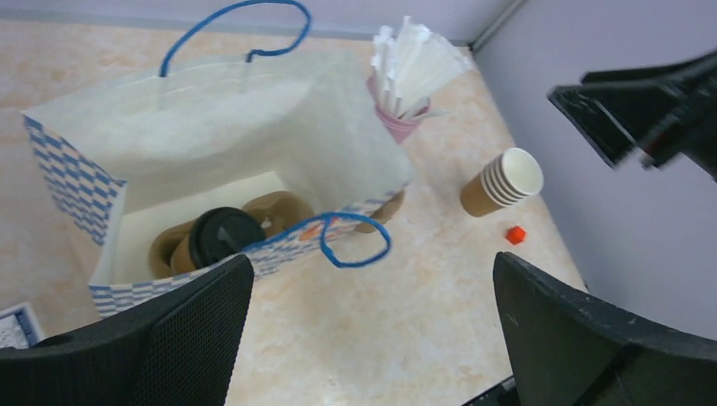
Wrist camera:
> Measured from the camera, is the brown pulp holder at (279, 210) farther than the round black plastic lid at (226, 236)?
yep
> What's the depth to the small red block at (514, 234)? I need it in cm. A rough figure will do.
81 centimeters
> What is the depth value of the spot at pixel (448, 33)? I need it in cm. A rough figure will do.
101 centimeters
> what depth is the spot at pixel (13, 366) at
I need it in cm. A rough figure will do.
5 centimeters
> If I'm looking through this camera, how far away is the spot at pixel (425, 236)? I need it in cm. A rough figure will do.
73 centimeters
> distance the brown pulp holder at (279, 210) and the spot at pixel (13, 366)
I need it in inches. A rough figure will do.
21 inches
